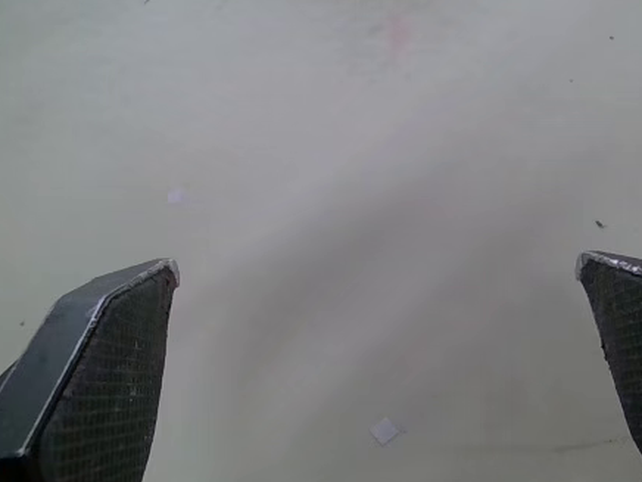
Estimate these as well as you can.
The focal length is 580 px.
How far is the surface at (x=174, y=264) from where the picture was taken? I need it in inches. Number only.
4.0
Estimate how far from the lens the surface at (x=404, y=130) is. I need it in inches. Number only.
6.9
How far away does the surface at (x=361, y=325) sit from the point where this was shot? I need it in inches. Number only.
5.8
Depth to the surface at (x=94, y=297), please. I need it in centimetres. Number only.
7.6
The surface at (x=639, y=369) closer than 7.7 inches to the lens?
yes
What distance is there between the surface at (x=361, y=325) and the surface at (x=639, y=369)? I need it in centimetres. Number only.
7.3
